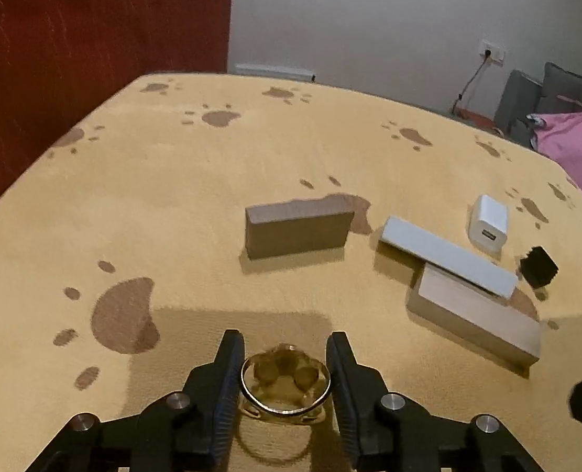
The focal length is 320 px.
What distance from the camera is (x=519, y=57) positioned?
1294 mm

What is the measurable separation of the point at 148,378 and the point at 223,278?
6.5 centimetres

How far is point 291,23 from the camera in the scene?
133.1 cm

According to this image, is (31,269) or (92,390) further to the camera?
(31,269)

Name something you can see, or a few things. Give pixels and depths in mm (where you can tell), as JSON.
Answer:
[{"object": "gold ring", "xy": [285, 386]}, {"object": "yellow paw-print table", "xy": [178, 195], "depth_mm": 209}]

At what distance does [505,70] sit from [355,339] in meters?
1.980

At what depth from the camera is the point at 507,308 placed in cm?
15.8

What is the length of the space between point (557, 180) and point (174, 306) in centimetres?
57.5

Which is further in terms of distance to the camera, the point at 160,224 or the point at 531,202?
the point at 531,202

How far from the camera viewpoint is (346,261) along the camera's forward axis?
186mm

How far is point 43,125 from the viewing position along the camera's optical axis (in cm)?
23.8

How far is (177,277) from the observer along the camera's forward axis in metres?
0.159

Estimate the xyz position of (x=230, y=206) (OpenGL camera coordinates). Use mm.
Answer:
(-39, 19, -207)

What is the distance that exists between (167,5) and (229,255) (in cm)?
63.1

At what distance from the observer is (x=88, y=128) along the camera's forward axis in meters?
0.275

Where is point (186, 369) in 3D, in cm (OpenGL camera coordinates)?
(-4.5, -5.6, -12.4)

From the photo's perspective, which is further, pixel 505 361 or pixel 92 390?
pixel 505 361

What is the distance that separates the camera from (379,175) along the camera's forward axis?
266 millimetres
